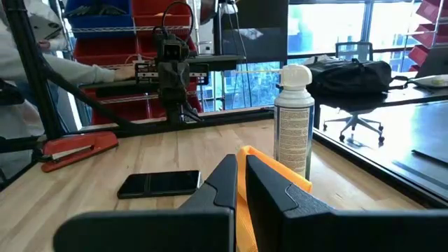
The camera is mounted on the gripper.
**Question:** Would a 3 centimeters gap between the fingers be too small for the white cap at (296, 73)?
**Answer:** Yes

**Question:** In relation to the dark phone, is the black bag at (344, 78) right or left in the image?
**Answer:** Right

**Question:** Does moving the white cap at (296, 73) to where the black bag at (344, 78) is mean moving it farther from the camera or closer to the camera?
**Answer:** Farther

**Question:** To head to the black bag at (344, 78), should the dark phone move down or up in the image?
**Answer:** Up

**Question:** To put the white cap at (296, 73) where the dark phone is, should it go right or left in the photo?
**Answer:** Left

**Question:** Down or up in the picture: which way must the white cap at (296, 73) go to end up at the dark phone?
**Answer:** Down

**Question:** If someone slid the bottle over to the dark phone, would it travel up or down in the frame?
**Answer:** Down

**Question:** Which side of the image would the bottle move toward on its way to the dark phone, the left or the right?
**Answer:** Left

